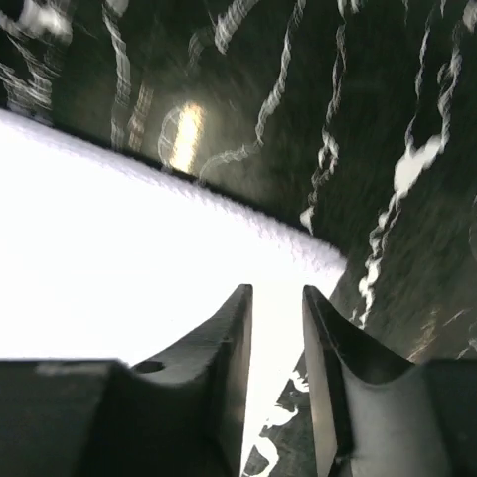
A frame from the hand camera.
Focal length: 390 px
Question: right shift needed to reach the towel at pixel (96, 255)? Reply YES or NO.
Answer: NO.

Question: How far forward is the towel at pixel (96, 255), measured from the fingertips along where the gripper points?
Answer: ~1.7 inches.

